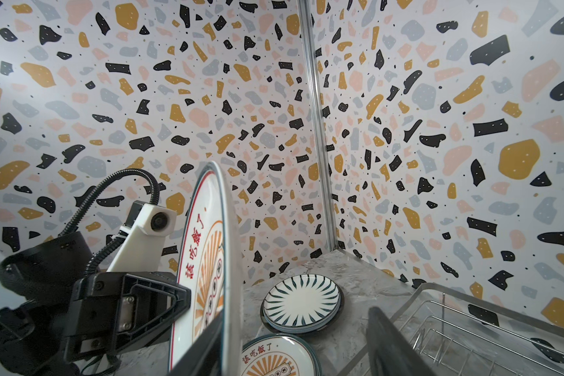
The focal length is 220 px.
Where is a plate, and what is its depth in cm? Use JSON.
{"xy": [302, 302], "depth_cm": 58.4}
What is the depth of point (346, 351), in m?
0.459
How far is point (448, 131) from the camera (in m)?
0.478
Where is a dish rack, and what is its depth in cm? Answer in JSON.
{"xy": [487, 348], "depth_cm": 41.9}
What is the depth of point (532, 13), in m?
0.342
